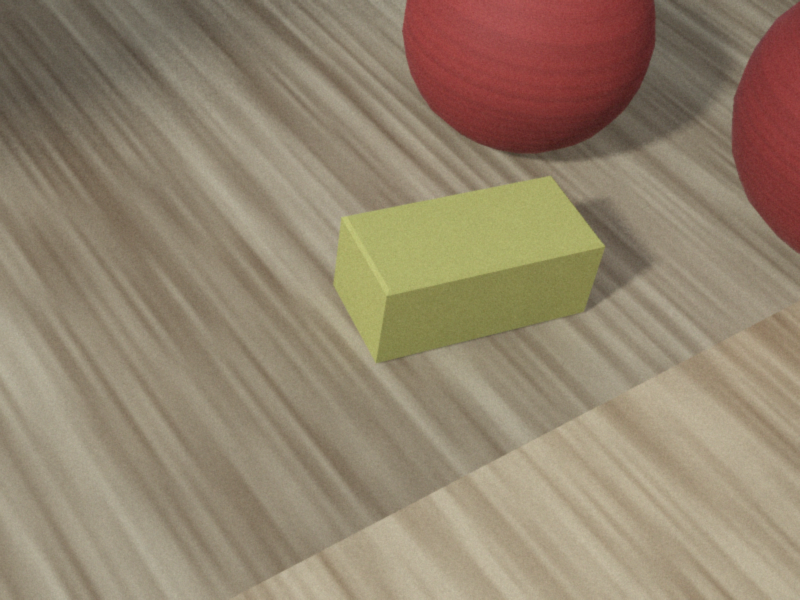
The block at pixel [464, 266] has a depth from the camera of 27 cm.
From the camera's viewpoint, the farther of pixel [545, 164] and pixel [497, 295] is pixel [545, 164].
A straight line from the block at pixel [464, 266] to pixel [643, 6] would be 9 cm long.
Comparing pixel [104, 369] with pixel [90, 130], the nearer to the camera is pixel [104, 369].
